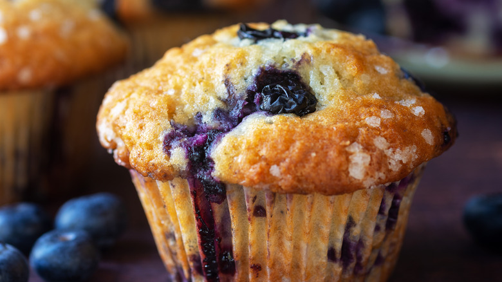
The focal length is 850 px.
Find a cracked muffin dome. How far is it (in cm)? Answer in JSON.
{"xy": [274, 113], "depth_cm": 17.0}
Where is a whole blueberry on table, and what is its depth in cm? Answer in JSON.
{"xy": [94, 217], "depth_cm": 21.3}
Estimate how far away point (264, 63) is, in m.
0.18
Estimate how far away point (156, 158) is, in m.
0.17
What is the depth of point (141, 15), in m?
0.27
